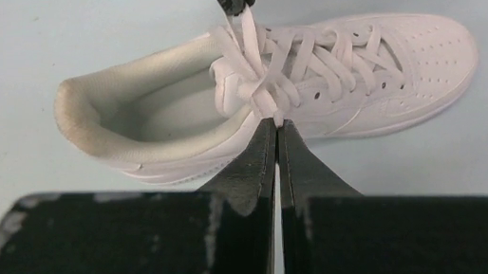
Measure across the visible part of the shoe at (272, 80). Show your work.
Actual size: about 27.1 cm
Endpoints: (60, 131), (470, 34)
Apparent size = sqrt((470 - 60)^2 + (131 - 34)^2) = 421 px
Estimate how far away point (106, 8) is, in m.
0.334
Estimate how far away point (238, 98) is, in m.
0.203
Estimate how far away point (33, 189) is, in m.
0.282
